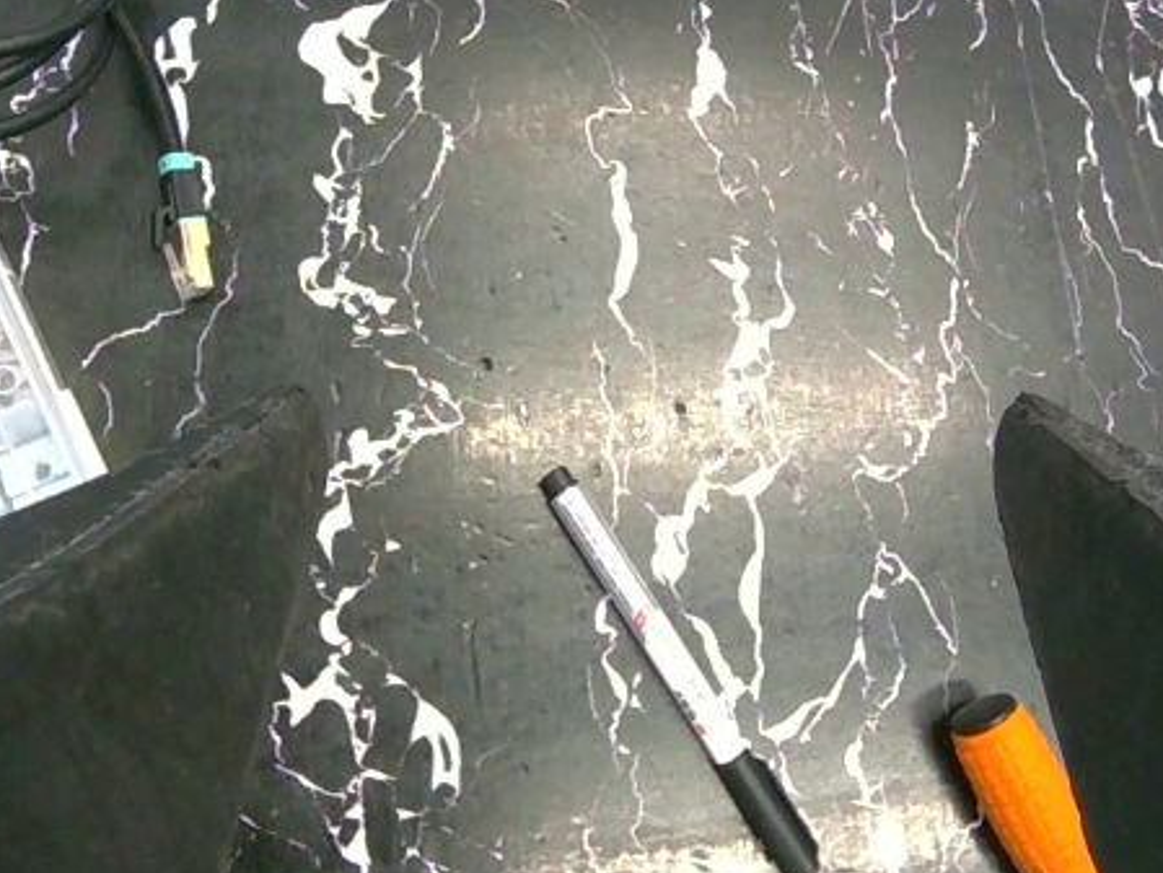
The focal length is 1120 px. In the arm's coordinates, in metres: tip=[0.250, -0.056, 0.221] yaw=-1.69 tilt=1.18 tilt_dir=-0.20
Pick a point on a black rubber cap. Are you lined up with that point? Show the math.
Black rubber cap: pixel (752, 783)
Spot straight below the gripper: (522, 525)
Error right in the picture ≈ 0.070 m
Error up in the picture ≈ -0.074 m
Picture right, in the arm's axes = (cos(yaw), sin(yaw)) = (cos(-1.69), sin(-1.69)) = (-0.119, -0.993)
Picture up, in the arm's axes = (-sin(yaw), cos(yaw)) = (0.993, -0.119)
Move = error right × picture right + error up × picture up = 0.070 × (-0.119, -0.993) + (-0.074) × (0.993, -0.119) = (-0.082, -0.061) m
Target = tip + move = (0.250, -0.056) + (-0.082, -0.061) = (0.168, -0.117) m
Distance to move = √((-0.082)² + (-0.061)²) = 0.102 m
Lined up (within 0.02 m)? 0.102 ≥ 0.02, so no
